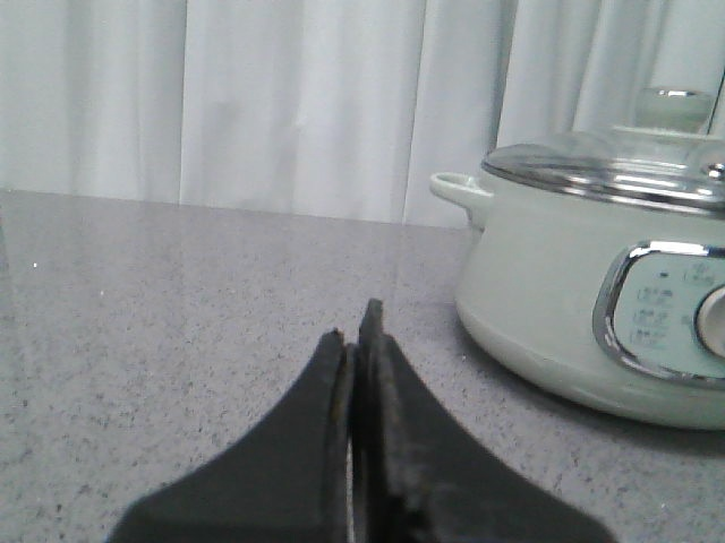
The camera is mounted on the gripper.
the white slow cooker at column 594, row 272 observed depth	12 inches.
